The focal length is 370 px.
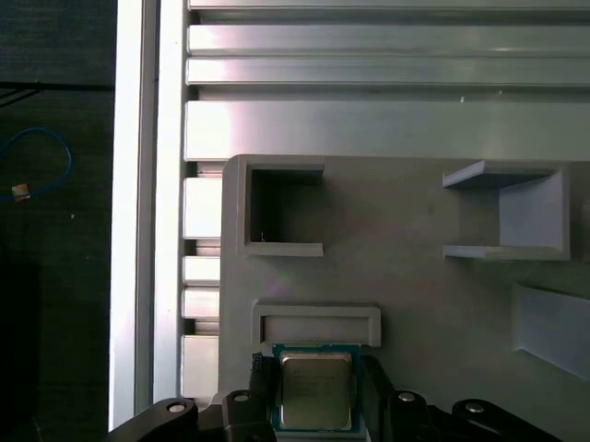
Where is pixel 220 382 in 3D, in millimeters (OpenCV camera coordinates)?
(-36, 76, 176)

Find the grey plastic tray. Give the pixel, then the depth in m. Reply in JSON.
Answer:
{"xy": [442, 305], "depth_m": 0.175}

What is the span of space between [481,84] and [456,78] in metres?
0.013

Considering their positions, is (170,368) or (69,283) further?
(69,283)

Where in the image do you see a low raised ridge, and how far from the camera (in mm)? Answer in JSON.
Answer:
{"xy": [315, 324], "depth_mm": 167}

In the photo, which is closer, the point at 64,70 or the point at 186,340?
the point at 186,340

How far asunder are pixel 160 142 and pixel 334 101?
0.091 m

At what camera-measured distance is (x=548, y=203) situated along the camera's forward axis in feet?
0.467

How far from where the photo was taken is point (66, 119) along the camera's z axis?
3.522ft

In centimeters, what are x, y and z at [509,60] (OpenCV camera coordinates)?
(11.0, -8.5, 18.5)

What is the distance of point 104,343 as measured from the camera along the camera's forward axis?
1.038 meters

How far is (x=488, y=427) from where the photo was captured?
0.313 feet

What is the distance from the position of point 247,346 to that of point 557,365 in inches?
5.25

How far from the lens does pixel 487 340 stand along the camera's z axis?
17.5cm

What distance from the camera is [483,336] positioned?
175 mm

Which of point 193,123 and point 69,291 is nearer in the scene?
point 193,123

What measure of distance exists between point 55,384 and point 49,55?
96.9cm

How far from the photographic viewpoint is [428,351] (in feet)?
0.574

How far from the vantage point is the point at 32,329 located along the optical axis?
1.034m
